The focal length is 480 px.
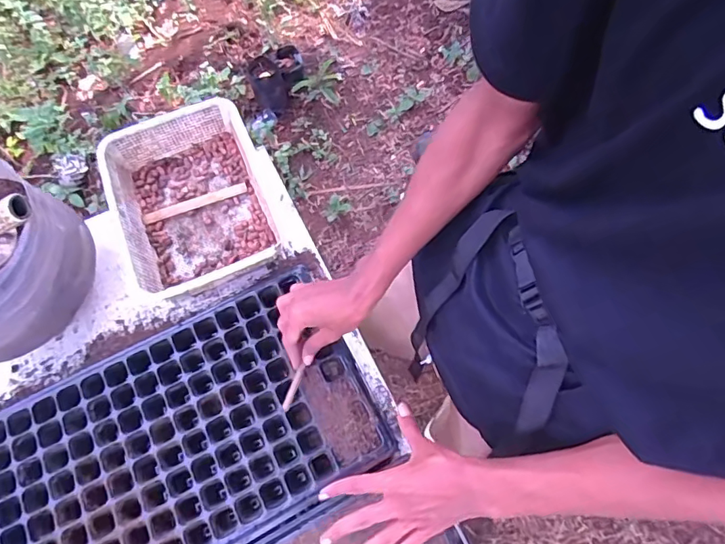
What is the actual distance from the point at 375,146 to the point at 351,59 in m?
0.420

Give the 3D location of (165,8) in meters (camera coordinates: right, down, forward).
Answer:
(-0.734, -0.983, 1.708)

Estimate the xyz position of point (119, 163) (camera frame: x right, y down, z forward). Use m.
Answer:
(-0.390, -0.174, 0.747)

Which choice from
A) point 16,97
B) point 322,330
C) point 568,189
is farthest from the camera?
point 16,97

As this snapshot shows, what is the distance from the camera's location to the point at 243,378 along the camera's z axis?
0.635m

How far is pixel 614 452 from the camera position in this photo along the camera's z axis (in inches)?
15.93

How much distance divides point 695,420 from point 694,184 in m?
0.149

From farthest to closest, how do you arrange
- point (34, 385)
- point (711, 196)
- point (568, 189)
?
point (34, 385) > point (568, 189) > point (711, 196)

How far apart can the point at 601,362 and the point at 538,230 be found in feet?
0.331

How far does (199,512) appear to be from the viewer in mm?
588

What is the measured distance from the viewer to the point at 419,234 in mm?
512

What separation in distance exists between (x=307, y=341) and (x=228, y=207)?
0.940ft

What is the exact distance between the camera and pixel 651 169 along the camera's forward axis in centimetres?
26.4

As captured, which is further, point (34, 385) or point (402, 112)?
point (402, 112)

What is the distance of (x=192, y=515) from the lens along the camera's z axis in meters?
0.592

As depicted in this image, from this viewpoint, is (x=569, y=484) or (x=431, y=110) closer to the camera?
(x=569, y=484)

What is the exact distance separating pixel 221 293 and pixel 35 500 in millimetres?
335

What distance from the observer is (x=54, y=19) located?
5.493 ft

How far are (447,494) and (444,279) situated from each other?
212mm

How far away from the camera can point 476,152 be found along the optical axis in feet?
1.474

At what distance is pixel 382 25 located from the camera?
72.76 inches

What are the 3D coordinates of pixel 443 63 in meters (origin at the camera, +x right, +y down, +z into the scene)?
(0.293, -0.762, 1.725)

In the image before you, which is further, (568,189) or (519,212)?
(519,212)
